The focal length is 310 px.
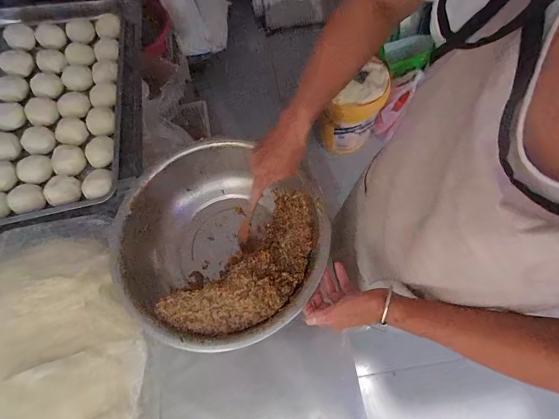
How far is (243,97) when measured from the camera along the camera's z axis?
65.29 inches

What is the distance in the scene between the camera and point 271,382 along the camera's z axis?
22.70 inches

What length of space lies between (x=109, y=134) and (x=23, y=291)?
36.7 centimetres

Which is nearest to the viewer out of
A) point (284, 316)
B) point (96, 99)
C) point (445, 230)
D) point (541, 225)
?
point (541, 225)

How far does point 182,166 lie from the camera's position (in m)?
0.64

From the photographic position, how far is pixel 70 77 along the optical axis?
30.77 inches

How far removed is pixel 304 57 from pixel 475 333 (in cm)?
171.8

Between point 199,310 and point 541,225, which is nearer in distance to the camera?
point 541,225

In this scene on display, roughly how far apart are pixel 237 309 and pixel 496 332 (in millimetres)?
358

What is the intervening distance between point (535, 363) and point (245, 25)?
5.881 ft

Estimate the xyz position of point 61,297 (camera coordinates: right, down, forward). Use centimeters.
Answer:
(-38.0, 15.4, 54.8)

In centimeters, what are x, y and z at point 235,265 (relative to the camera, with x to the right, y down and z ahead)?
(-8.9, 11.4, 63.8)

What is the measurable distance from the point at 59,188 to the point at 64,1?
576 millimetres

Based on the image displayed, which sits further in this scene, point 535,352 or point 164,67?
point 164,67

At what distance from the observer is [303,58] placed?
1.77 m

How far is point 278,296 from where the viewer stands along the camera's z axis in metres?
0.53

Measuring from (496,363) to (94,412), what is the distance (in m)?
0.56

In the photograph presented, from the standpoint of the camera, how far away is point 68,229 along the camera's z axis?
617mm

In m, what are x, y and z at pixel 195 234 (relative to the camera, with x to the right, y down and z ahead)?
(-0.181, 0.054, 0.676)

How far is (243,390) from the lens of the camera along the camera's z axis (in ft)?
1.85

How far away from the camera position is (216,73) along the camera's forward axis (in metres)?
1.57

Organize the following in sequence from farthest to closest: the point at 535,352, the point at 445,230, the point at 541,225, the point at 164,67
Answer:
the point at 164,67
the point at 535,352
the point at 445,230
the point at 541,225

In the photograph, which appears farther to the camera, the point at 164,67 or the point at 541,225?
the point at 164,67
